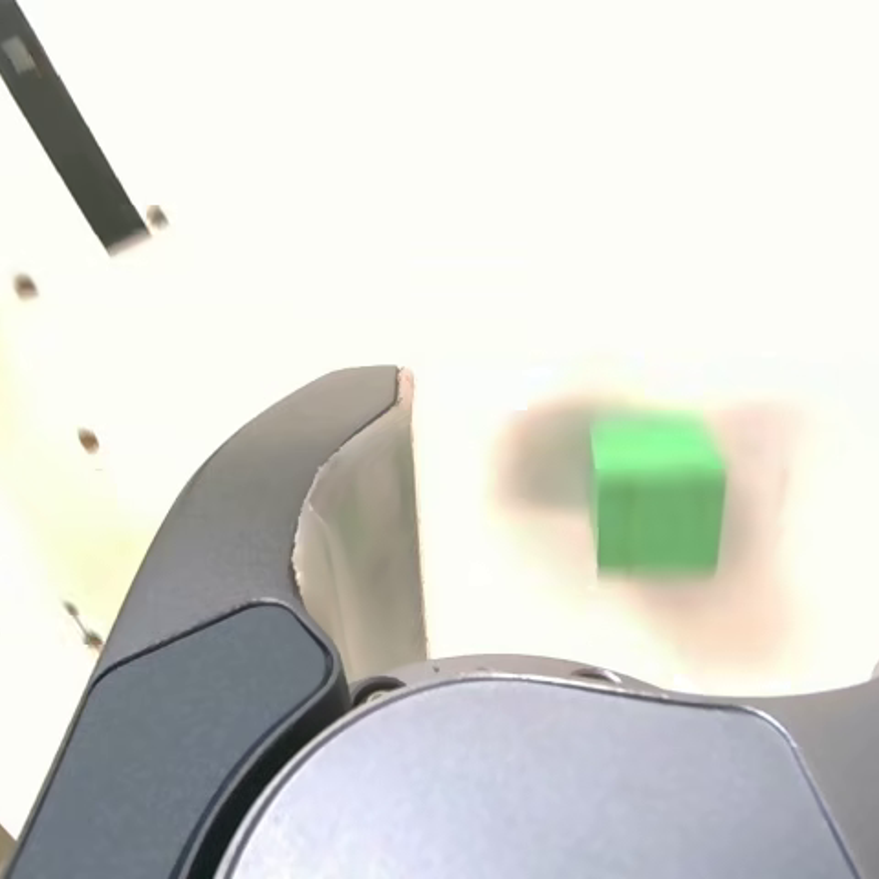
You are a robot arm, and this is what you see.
Input: Which way would a fan aimed from the strip at the green cube at (660,491) push the air, right or left as seen by the camera?
Output: right
Input: If the robot clears objects from right to left in the image, which does it pick first, the green cube at (660,491) or the strip?
Output: the green cube
Input: In pixel coordinates where y counts downward from the top row, which of the green cube at (660,491) or the strip has the larger y value?
Output: the green cube
